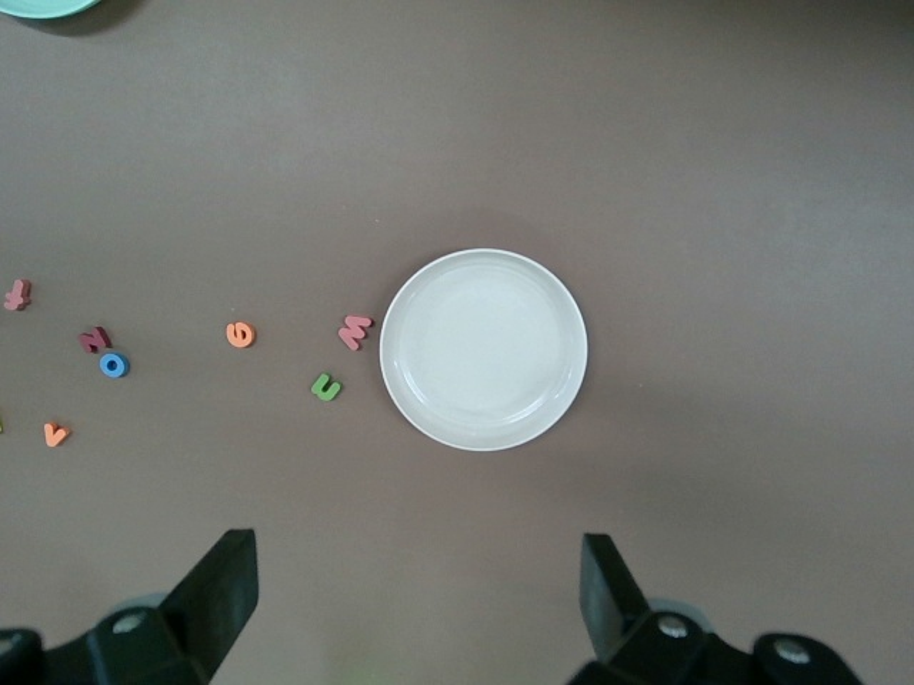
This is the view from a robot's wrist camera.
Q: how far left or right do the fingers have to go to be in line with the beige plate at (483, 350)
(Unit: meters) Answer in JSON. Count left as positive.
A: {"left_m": -0.037}
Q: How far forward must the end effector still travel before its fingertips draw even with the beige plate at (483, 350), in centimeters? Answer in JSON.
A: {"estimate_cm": 38.7}
